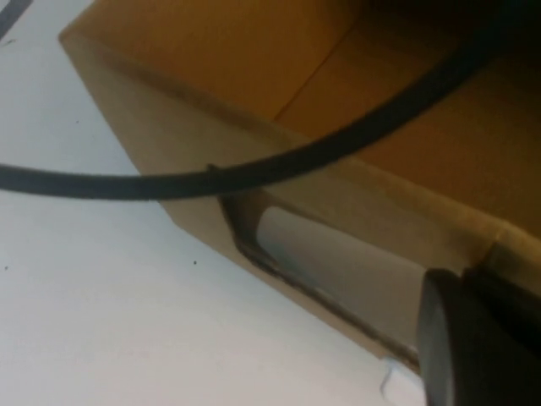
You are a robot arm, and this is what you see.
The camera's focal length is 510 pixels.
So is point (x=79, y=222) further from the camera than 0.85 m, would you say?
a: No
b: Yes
a: No
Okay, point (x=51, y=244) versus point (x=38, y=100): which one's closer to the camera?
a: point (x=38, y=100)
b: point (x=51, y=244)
b: point (x=51, y=244)
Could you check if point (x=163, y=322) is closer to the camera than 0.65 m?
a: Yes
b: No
a: Yes
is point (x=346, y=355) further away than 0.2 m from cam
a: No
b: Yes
b: Yes
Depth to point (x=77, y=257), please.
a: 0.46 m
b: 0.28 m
a: 0.46 m
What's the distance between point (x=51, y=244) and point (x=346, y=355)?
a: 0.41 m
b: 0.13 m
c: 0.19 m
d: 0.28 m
d: 0.28 m
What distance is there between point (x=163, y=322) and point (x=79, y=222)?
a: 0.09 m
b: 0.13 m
b: 0.13 m
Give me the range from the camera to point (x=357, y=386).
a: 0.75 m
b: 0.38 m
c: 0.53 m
b: 0.38 m
